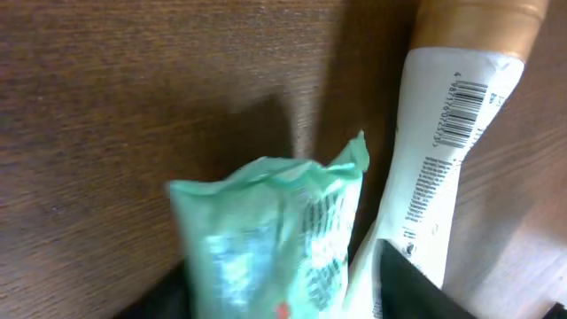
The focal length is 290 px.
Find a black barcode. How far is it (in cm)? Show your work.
Pixel: (467, 92)
Opposite edges: (451, 145), (470, 82)
Span in pixels = sqrt((470 - 451)**2 + (145 - 82)**2) = 66 px
Physical span ~ 2.6 cm
Distance = focal length * physical span / span in pixels = 290 * 2.6 / 66 = 11.4 cm
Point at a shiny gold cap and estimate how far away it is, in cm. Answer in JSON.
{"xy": [494, 26], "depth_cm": 10.9}
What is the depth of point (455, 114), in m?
0.12
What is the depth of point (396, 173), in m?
0.14
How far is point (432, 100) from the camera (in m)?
0.12
